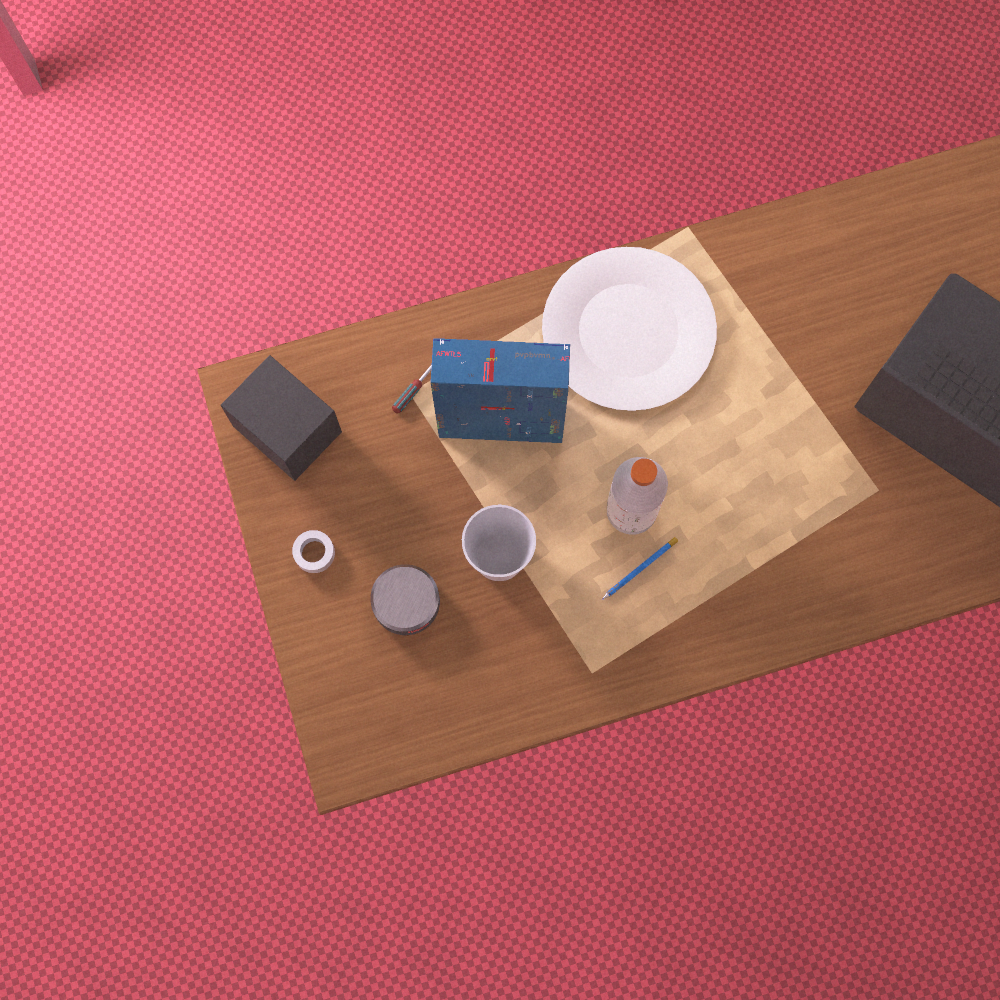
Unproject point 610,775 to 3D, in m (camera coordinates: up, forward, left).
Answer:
(-0.461, 2.485, -0.185)

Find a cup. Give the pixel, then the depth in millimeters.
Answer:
[498,541], 1886 millimeters

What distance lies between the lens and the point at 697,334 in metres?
1.948

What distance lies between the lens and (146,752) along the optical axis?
2.499 m

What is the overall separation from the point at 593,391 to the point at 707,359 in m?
0.155

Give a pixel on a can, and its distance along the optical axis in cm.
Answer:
[405, 599], 183.7 cm

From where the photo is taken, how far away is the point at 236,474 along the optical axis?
191.5 cm

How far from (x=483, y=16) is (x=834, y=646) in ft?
5.114

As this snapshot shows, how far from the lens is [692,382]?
192.8 cm

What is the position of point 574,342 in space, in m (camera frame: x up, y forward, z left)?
(0.207, 1.951, -0.098)

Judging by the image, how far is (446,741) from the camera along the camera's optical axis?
5.994 feet

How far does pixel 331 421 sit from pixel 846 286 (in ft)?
2.318

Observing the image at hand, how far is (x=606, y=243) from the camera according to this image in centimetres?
273.0

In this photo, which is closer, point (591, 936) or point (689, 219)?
point (591, 936)

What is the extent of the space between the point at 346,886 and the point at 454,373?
108.2 centimetres

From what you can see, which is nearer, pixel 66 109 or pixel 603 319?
pixel 603 319

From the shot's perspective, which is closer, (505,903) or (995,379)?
(995,379)

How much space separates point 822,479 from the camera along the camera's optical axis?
1.909m

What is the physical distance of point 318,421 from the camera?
183.9 centimetres
